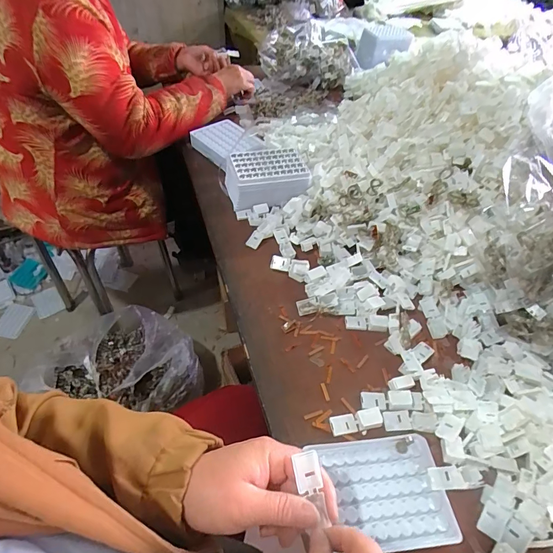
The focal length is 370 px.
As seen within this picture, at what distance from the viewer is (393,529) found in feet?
1.092

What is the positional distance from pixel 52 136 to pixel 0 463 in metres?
0.805

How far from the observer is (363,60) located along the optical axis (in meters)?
1.240

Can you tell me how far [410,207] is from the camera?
0.616 meters

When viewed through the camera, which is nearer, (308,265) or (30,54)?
(308,265)

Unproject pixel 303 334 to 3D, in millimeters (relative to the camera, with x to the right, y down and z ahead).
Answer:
(35, 74, 472)

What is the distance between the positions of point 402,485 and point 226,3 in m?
1.955

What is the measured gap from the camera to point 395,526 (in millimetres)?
335

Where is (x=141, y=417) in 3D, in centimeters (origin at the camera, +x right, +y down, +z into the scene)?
(-12.2, 12.7, 33.0)

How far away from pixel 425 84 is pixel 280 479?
802 mm

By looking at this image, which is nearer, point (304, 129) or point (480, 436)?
point (480, 436)

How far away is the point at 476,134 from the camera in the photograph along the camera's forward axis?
65.2 centimetres

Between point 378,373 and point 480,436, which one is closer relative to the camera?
point 480,436

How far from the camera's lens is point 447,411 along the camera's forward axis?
391 millimetres

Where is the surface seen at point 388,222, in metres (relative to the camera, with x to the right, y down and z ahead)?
(0.168, -0.081, 0.553)

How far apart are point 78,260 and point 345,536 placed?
3.526 feet

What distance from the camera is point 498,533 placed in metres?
0.333

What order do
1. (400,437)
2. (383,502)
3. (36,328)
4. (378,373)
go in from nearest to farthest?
(383,502) < (400,437) < (378,373) < (36,328)

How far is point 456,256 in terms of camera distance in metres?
0.542

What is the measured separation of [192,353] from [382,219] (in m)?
0.724

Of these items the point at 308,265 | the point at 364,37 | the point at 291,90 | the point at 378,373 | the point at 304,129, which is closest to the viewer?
the point at 378,373

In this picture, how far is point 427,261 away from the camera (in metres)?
0.540

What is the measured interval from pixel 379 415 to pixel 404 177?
42.4cm
